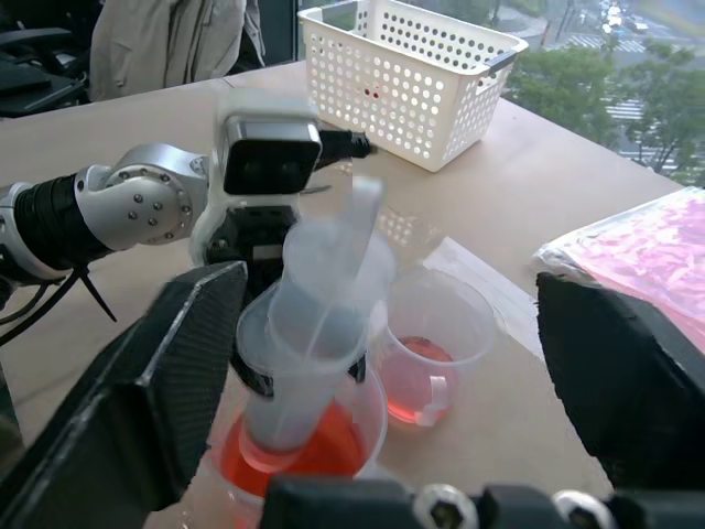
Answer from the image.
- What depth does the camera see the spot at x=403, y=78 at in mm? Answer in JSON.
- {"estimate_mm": 498}
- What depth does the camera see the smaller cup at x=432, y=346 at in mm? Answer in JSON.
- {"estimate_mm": 338}
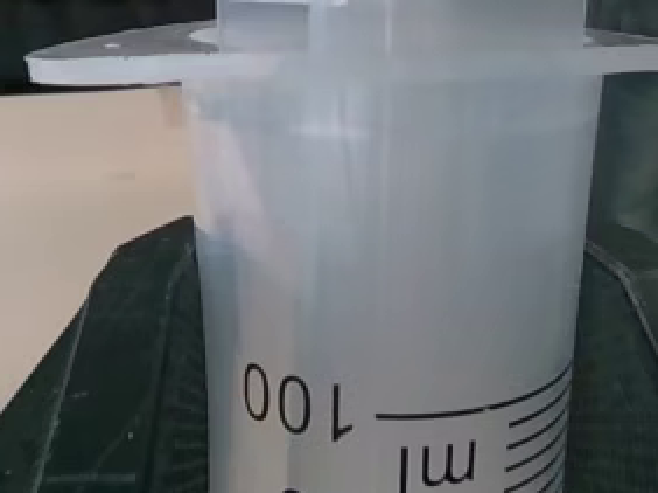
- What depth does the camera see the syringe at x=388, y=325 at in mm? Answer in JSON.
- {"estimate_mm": 77}
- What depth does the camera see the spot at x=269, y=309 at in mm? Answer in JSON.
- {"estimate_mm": 80}
